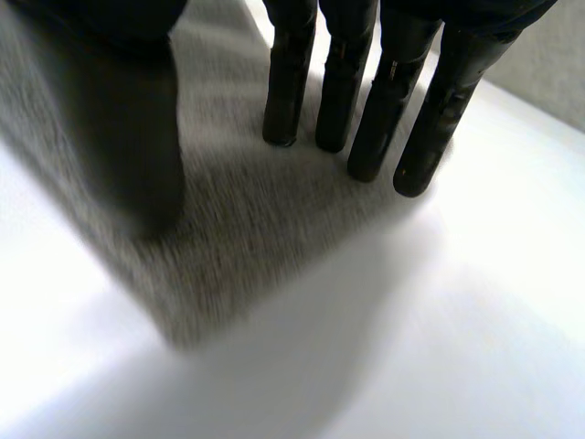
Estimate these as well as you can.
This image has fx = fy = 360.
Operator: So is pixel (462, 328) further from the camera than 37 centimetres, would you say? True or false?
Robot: False
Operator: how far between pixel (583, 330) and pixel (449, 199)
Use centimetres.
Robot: 10 centimetres
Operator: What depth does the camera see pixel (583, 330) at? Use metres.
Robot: 0.18 metres
